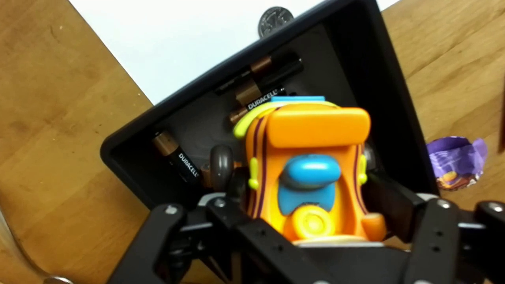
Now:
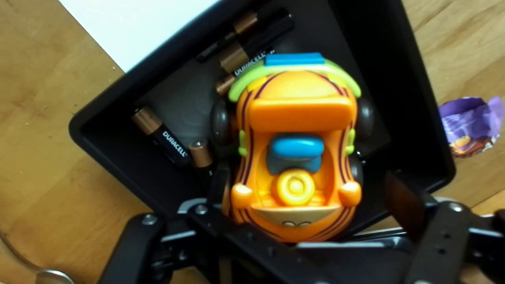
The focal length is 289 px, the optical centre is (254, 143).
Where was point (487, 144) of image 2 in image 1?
[472, 180]
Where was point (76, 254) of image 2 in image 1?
[83, 262]
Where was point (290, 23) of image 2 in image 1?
[300, 66]
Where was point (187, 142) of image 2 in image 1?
[199, 164]
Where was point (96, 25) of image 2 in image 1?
[127, 57]
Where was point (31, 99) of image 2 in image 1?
[61, 117]
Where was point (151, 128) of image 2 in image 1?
[169, 150]
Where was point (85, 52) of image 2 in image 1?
[115, 79]
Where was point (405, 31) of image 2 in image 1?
[400, 82]
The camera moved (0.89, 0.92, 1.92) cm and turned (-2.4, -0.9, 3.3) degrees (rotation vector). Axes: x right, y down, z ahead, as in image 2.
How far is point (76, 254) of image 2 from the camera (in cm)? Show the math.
Match in image 1: (83, 262)
Lens distortion: small
Without the rotation = (83, 262) rotated by (2.4, 0.9, -3.3) degrees = (98, 256)
Shift in x = 98 - 76 = 22 px
Pixels from centre = 98 - 254 = -156 px
Depth = (focal length * move right - pixels from centre * move ahead) / shift = (289 * 0.89 - (-156) * 1.92) / 22 = (257.21 - (-299.52)) / 22 = 556.73 / 22 = 25.3 cm
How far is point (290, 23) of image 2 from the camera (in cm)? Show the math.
Match in image 1: (300, 66)
Lens distortion: small
Without the rotation = (300, 66) rotated by (2.4, 0.9, -3.3) degrees = (300, 50)
Shift in y = 50 - 23 = 27 px
Pixels from centre = 50 - 143 = -93 px
Depth = (focal length * move down - pixels from centre * move ahead) / shift = (289 * 0.92 - (-93) * 1.92) / 27 = (265.88 - (-178.56)) / 27 = 444.44 / 27 = 16.5 cm
